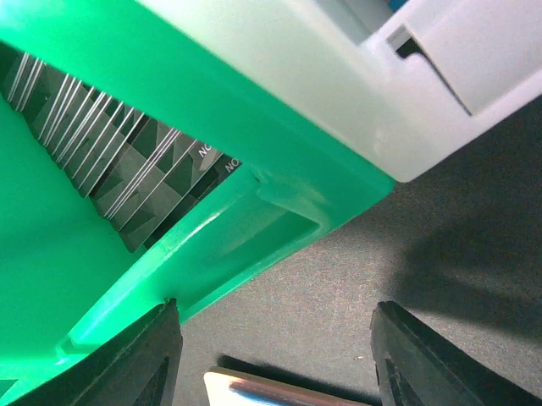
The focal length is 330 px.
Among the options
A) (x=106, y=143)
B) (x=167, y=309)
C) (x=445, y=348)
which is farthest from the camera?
(x=106, y=143)

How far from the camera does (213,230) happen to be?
0.068m

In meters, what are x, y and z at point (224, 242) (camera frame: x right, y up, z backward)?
(-0.009, -0.008, -0.071)

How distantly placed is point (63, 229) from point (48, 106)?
0.049 m

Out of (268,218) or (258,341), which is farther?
(258,341)

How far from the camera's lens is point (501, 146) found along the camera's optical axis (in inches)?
3.12

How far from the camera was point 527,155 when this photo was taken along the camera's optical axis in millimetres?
77

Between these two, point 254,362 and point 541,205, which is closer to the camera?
point 541,205

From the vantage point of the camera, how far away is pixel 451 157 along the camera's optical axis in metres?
0.085

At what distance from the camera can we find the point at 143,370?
70 mm

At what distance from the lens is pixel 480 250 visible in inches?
3.45

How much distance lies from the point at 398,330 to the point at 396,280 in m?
0.028

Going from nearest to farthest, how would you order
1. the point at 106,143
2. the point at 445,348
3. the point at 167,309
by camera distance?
the point at 445,348 < the point at 167,309 < the point at 106,143

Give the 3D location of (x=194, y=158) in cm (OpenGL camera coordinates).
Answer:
(-2.4, 1.5, -10.8)

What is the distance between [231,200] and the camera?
0.063 m

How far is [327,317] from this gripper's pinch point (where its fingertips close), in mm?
28

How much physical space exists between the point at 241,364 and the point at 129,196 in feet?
0.279

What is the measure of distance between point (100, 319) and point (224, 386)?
0.073 metres

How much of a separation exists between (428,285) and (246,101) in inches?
3.20

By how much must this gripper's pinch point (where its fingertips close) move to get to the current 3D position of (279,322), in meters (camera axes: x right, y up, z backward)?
(0.002, -0.012, -0.031)

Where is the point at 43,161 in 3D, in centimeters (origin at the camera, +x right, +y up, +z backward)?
(-9.2, 1.8, -13.5)

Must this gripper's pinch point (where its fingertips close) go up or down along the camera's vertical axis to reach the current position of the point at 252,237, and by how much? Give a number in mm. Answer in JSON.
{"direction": "up", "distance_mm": 26}

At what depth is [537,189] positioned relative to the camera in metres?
0.078

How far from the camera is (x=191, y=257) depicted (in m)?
0.074

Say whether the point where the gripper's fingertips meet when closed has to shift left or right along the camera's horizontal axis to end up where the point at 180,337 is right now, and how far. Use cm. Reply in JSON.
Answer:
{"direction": "left", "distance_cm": 2.8}

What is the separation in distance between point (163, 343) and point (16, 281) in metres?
0.062

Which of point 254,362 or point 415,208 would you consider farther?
point 254,362
